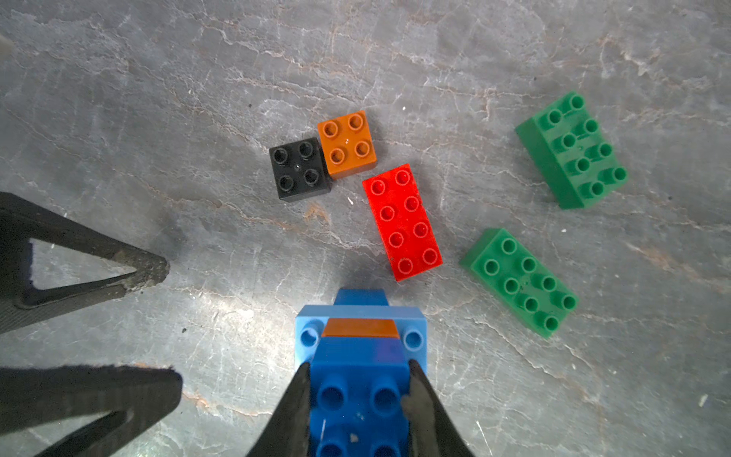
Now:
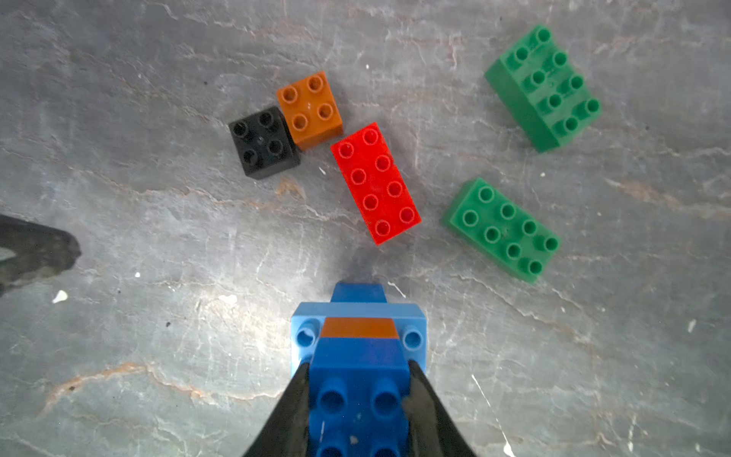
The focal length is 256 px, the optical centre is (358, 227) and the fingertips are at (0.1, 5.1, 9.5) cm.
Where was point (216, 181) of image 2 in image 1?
[248, 198]
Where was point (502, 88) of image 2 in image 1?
[531, 144]
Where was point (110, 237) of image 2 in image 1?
[141, 238]
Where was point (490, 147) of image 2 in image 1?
[515, 197]
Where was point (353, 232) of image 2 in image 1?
[374, 263]
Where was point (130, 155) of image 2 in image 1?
[170, 164]
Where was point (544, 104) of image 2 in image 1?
[572, 166]
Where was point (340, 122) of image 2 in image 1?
[374, 160]
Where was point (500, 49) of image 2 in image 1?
[533, 106]
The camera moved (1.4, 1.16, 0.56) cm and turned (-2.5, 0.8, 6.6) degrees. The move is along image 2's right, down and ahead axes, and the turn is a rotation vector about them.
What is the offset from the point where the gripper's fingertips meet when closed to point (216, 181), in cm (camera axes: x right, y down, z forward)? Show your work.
Same point in image 1: (248, 198)
Lens distortion: small
Without the rotation = (248, 198) rotated by (2.5, -0.8, -6.6) degrees = (240, 200)
Disparity in x = 240 - 216 = 24 px
Pixels from centre = 240 - 358 = -118 px
Depth = (focal length * move right - pixels from centre * move ahead) / disparity = (256 * 1.4 - (-118) * 0.56) / 24 = (358.4 - (-66.08)) / 24 = 424.48 / 24 = 17.7 cm
Right of the camera: about -9.8 cm
Down from the camera: about -3.0 cm
From the fingertips = (right, down, depth) - fingertips = (-9.8, -3.0, 17.7) - (0.1, 5.1, 9.5) = (-9.9, -8.1, 8.2) cm
Is that point where the fingertips would close? no
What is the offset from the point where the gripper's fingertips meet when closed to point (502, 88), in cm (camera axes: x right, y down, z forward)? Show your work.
Same point in image 1: (531, 144)
Lens distortion: small, but non-square pixels can throw off triangulation
Depth: about 16.7 cm
Right of the camera: about 9.5 cm
Down from the camera: about -8.5 cm
From the fingertips = (right, down, depth) - fingertips = (9.5, -8.5, 16.7) - (0.1, 5.1, 9.5) = (9.4, -13.6, 7.2) cm
Is that point where the fingertips would close? no
